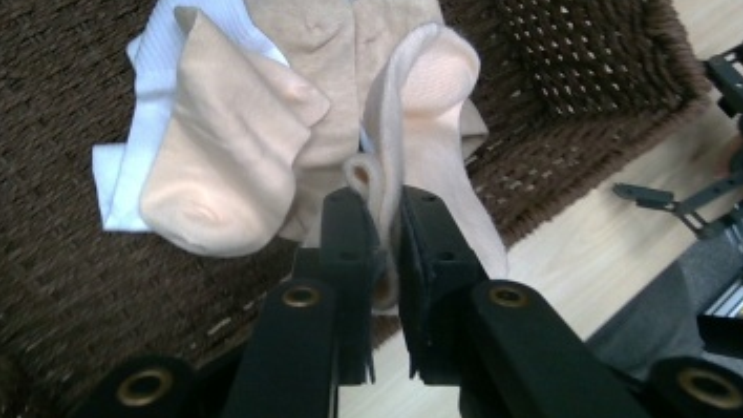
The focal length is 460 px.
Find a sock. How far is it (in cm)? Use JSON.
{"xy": [219, 187], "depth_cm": 25.9}
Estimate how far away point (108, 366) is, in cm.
26.5
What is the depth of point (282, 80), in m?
0.252
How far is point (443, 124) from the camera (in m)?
0.163
